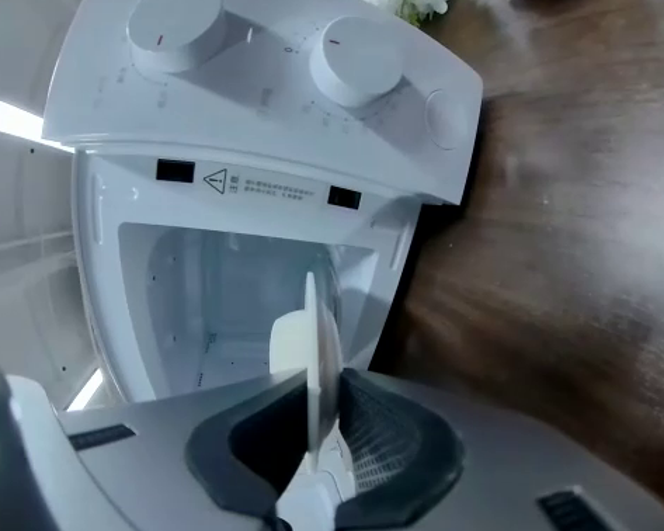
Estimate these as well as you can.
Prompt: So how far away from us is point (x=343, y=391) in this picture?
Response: 9.8 cm.

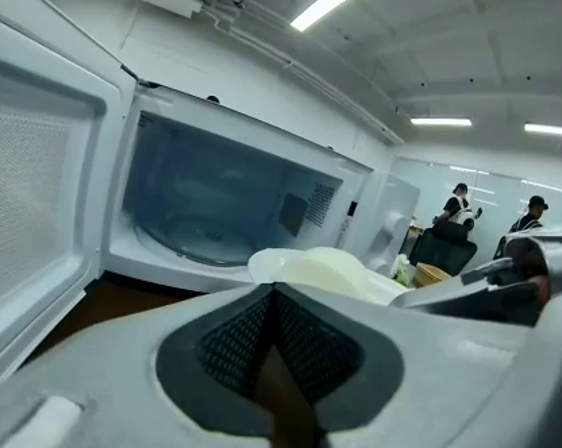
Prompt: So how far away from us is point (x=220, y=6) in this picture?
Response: 184.8 cm.

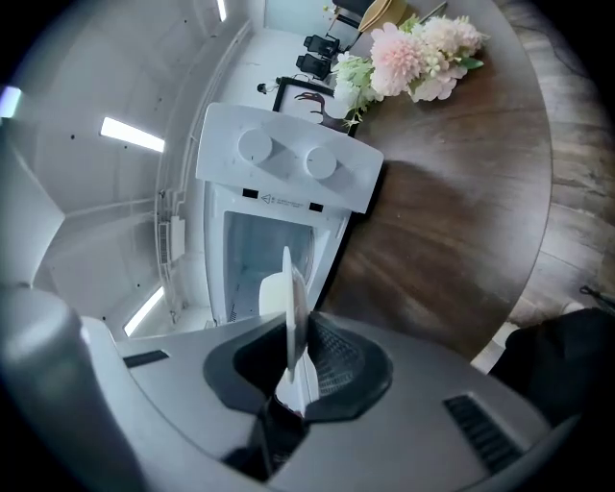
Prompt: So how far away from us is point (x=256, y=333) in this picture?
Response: 6.8 cm.

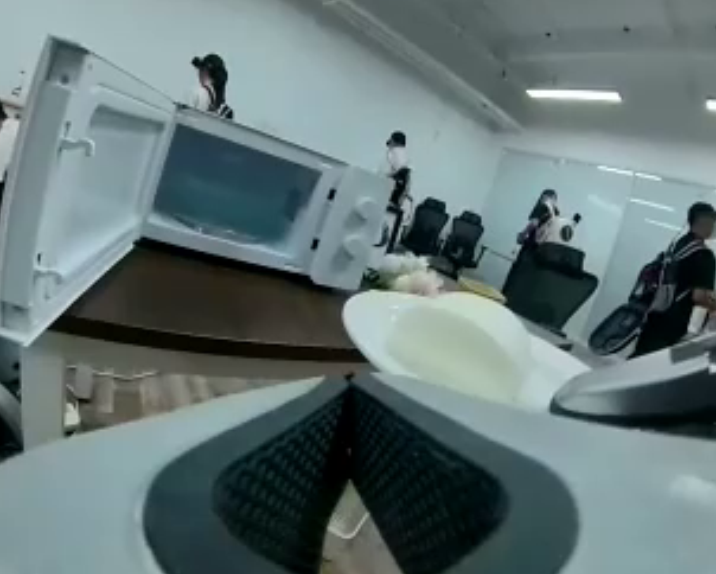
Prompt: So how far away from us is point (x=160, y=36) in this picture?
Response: 260.8 cm.

